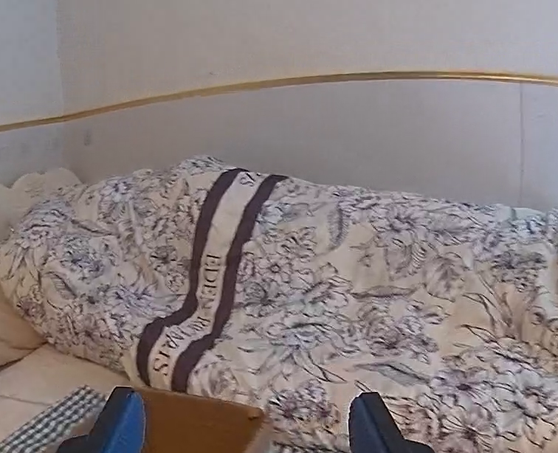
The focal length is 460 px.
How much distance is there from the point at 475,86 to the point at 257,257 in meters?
0.805

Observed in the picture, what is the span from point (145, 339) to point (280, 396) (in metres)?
0.272

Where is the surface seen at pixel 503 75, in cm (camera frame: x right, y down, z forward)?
(64.2, -44.6, 114.8)

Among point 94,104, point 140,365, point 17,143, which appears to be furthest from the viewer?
point 94,104

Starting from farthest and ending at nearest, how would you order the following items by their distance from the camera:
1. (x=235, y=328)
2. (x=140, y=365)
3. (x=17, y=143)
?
(x=17, y=143) → (x=235, y=328) → (x=140, y=365)

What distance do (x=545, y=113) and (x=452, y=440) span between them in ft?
3.264

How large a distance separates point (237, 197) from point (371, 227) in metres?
0.314

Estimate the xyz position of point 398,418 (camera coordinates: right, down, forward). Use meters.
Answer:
(0.175, 0.268, 0.591)

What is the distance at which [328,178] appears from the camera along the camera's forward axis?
4.639 ft

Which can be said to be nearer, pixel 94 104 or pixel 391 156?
pixel 391 156

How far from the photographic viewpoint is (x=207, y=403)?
0.541 metres

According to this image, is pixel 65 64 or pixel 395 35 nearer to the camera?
pixel 395 35

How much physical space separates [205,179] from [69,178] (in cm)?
93.1

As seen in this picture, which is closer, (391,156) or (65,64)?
(391,156)

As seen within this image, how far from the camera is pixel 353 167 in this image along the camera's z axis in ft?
4.510

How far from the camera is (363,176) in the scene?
4.490 feet

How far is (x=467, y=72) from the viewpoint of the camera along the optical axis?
3.897 ft

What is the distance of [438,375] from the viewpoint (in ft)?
2.100

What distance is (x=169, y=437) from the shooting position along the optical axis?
582 mm

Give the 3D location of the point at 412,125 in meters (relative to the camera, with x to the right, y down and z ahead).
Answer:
(0.391, -0.301, 1.283)

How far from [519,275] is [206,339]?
0.603 m

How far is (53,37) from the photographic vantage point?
1706mm

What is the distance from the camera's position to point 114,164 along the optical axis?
5.682 feet
